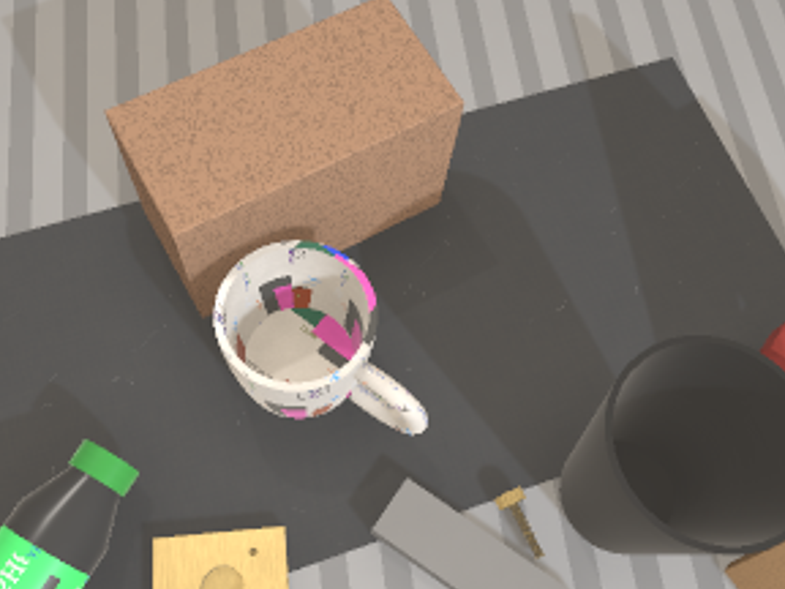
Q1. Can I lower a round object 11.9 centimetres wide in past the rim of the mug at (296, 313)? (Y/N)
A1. N

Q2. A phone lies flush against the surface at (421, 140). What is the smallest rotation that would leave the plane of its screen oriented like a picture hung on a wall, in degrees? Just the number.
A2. 0

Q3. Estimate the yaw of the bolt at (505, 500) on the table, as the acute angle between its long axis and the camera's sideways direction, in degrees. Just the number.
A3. 64

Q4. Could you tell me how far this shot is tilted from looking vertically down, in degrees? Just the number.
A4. 25

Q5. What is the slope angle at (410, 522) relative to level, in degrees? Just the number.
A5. 0

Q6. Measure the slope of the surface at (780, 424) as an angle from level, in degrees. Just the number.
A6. 83

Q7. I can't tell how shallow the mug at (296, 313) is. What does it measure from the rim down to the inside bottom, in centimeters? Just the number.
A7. 6.0

